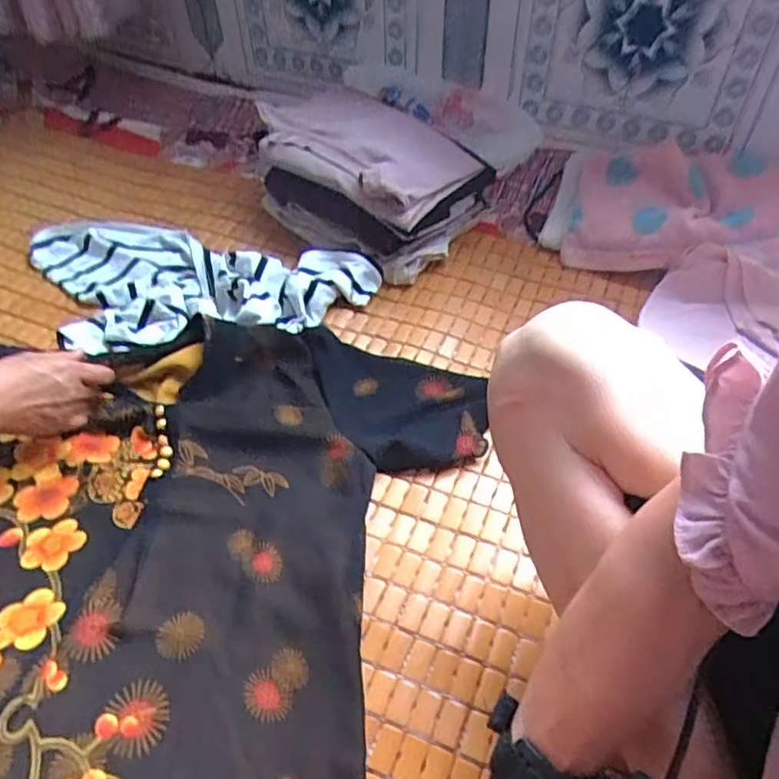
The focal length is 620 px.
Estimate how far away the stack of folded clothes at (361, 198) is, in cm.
87.6
